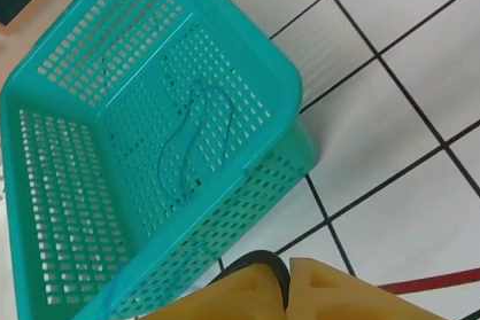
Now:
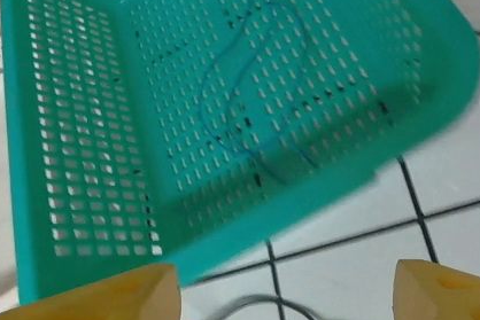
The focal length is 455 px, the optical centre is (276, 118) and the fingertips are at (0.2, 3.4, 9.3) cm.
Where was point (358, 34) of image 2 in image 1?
[267, 97]
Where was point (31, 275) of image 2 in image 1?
out of view
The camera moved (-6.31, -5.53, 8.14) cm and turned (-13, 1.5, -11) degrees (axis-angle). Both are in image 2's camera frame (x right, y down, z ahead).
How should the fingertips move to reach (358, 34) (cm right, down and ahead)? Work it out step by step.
Same point in image 1: (267, 97)
Lens distortion: small
With the camera's turn undone = (267, 97) rotated by (13, -1.5, 11) degrees = (269, -11)
Parallax in x = 269 - 358 = -89 px
Pixels from centre = 269 - 276 = -7 px
Depth = (focal length · move right - pixels from centre · move ahead) / parallax = (455 · (-6.31) - (-7) · 8.14) / (-89) = (-2871.05 - (-56.98)) / (-89) = -2814.07 / (-89) = 31.6 cm
Right of the camera = (x - centre x) · depth / focal length = (358 - 276) · 31.6 / 455 = 5.7 cm
Down from the camera = (y - centre y) · depth / focal length = (34 - 118) · 31.6 / 455 = -5.8 cm
From the fingertips = (right, down, depth) - fingertips = (5.7, -5.8, 31.6) - (0.2, 3.4, 9.3) = (5.5, -9.2, 22.3) cm
If I closed now, would that point be between the fingertips? no
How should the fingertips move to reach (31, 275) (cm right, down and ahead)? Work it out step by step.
Same point in image 1: out of view, so can't triangulate
Estimated depth ≈ 24.4 cm
Right of the camera ≈ -13.3 cm
Down from the camera ≈ 8.6 cm
From the fingertips = (right, down, depth) - fingertips = (-13.3, 8.6, 24.4) - (0.2, 3.4, 9.3) = (-13.5, 5.2, 15.1) cm
If I closed now, would that point be between the fingertips? no
